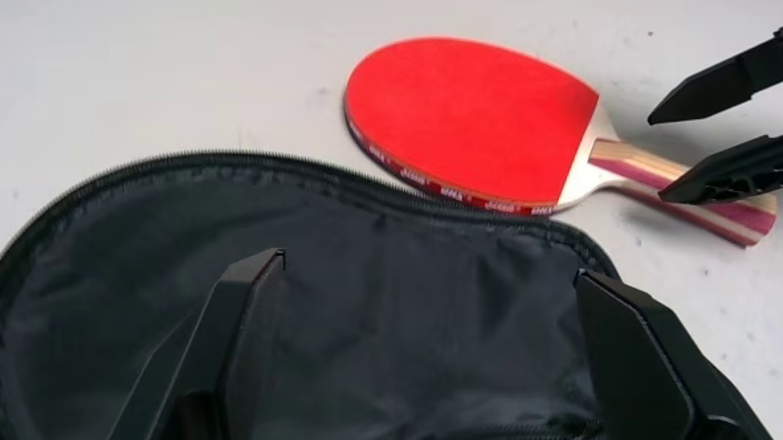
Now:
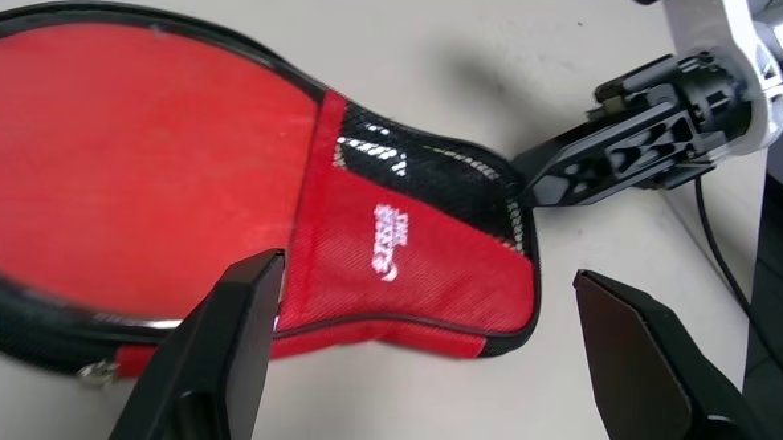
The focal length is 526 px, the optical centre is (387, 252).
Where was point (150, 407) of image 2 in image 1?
on the gripper
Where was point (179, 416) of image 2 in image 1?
on the gripper
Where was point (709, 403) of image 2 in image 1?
on the gripper
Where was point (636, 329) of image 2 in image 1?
on the gripper
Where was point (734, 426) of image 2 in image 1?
on the gripper
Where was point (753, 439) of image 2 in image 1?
on the gripper
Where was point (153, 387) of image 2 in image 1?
on the gripper
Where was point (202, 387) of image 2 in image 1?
on the gripper
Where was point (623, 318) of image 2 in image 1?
on the gripper
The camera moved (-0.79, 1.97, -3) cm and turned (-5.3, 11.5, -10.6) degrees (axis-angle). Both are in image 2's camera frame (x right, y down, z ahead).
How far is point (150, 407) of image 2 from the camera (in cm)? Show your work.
In image 1: it moves with the camera, so can't triangulate
Estimated depth: about 7.3 cm
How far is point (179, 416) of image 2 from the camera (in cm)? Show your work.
In image 1: it moves with the camera, so can't triangulate
Estimated depth: about 7.5 cm
